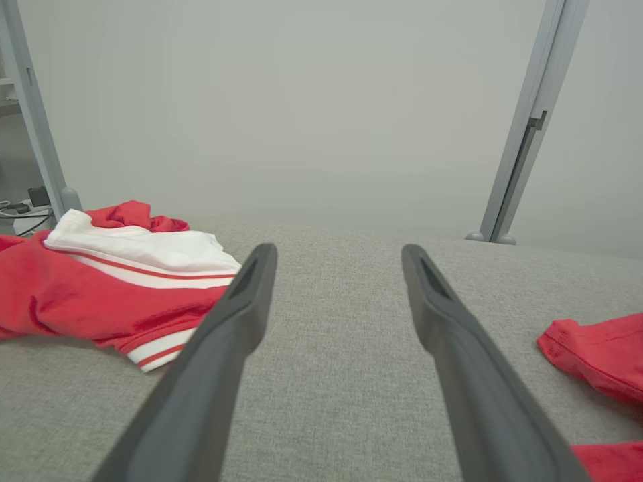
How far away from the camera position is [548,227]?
2.168 feet

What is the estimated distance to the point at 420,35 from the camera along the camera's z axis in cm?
53.5

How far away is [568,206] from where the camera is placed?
63.2 cm

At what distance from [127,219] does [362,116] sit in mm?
448

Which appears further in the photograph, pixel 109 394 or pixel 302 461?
pixel 109 394

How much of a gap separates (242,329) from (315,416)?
0.486 feet

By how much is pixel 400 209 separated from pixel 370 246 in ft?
1.164

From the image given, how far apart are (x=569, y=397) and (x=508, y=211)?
0.539m

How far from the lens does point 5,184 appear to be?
132.9 cm

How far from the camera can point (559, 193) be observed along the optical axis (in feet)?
2.040

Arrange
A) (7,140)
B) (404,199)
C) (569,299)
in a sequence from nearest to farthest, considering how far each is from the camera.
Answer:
1. (569,299)
2. (404,199)
3. (7,140)

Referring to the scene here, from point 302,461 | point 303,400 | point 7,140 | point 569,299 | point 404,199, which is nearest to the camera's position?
point 302,461

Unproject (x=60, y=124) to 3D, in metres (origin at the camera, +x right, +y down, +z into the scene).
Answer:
(-0.571, -0.255, 0.737)

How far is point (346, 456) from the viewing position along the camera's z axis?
0.586 ft

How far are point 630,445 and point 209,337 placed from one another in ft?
0.711

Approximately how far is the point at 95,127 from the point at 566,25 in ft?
3.052

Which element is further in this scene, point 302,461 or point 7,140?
point 7,140

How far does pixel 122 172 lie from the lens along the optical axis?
76.9 cm

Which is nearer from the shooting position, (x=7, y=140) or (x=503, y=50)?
(x=503, y=50)

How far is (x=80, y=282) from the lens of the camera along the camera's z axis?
249 mm

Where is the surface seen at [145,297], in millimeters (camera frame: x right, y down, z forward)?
(-126, 41, 247)

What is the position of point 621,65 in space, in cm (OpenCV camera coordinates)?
(51.4, -30.2, 49.7)

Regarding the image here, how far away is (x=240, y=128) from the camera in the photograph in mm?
670
